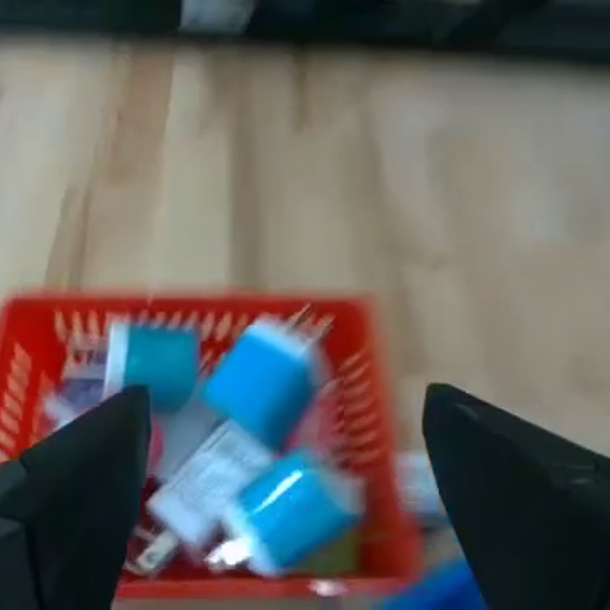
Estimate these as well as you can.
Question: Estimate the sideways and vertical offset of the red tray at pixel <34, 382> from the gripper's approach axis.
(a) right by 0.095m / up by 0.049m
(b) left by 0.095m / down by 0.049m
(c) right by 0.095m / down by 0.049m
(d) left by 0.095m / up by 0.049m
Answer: b

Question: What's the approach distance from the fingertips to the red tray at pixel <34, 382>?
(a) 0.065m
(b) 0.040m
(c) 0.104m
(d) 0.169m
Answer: c

